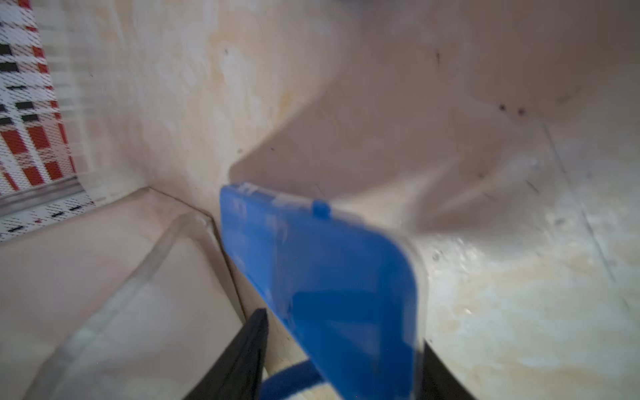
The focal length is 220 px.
When you look at this picture and think about how far things are from the camera, which would you say is nearer, the surface at (228, 161) or the table near (519, 294)?
Answer: The table near (519, 294) is closer to the camera.
What's the depth of the surface at (502, 289) in this frame?
Answer: The depth is 99 millimeters.
does the surface at (309, 21) exceed 60 millimeters in distance from the camera
True or false?
Answer: true
The surface at (228, 161) to the table near (519, 294), how far?
Answer: The distance is about 186 millimeters.
